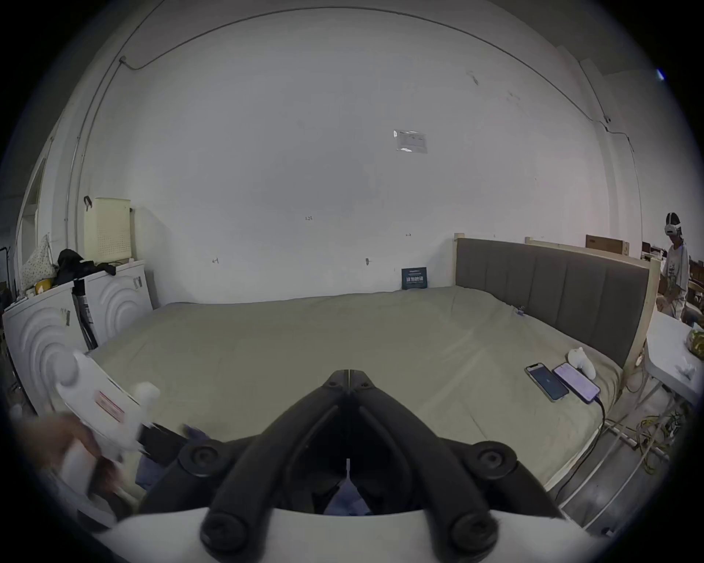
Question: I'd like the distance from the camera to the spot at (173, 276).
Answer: ~1132mm

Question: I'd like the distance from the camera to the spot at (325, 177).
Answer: ~1127mm

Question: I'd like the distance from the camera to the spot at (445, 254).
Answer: ~1297mm

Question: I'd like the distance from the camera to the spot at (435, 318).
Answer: ~770mm

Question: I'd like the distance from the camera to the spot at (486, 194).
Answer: ~1239mm

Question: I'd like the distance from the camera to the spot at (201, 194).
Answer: ~1051mm

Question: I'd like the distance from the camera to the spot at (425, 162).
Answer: ~1160mm

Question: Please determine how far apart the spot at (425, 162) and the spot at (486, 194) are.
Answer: ~530mm

